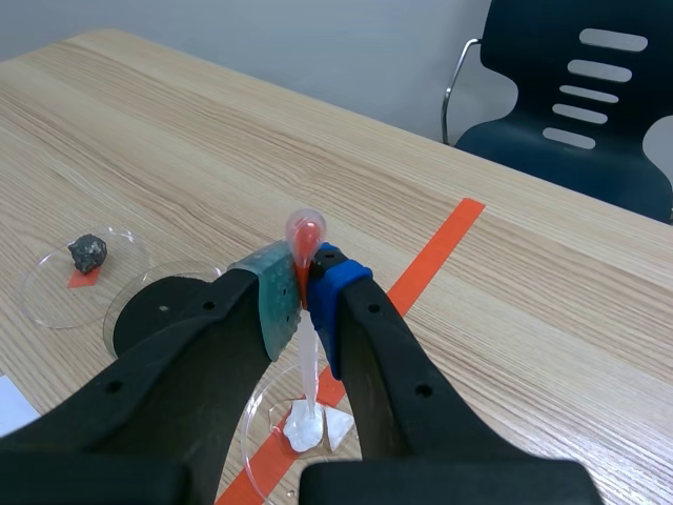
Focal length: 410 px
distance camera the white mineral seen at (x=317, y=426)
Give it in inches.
8.8 in
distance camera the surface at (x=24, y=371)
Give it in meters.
0.262 m
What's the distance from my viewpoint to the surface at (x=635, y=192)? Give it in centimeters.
78.7 cm
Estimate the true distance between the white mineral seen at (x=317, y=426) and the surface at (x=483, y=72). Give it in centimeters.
91.7 cm
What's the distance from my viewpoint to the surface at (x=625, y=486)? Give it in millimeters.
213 mm
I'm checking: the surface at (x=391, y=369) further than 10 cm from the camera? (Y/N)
N
